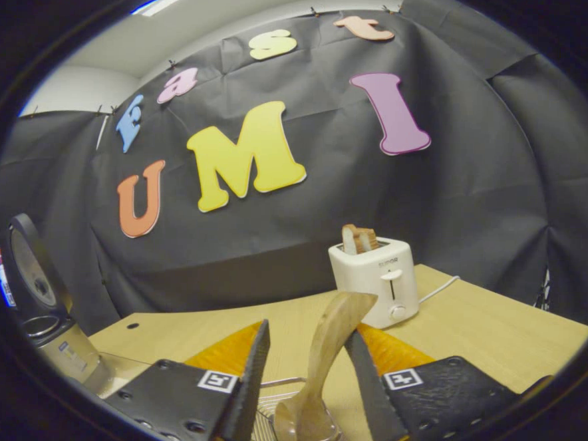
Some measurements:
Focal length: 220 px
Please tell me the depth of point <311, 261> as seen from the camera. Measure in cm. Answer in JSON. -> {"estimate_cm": 58.2}
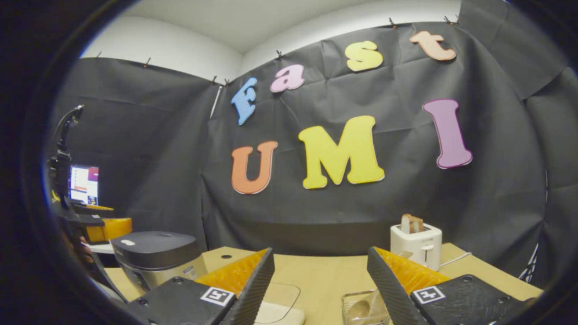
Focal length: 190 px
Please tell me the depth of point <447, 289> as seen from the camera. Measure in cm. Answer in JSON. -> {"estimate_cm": 4.6}
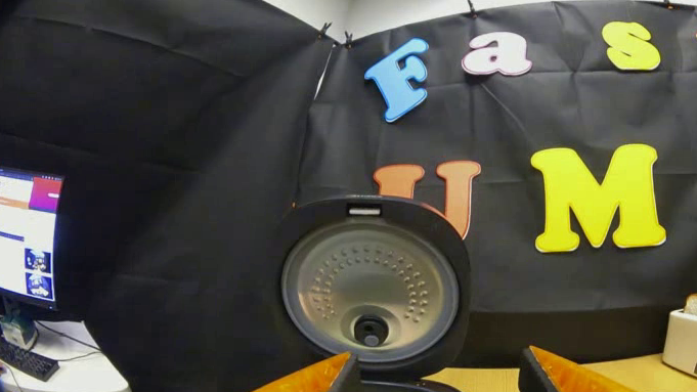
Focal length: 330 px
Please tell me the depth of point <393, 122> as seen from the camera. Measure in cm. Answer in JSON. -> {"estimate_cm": 105.9}
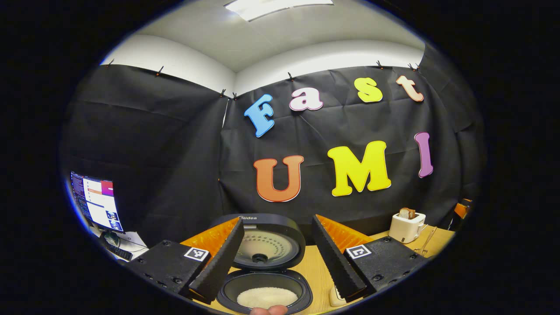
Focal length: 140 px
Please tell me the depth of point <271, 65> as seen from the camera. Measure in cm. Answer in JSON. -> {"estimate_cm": 151.3}
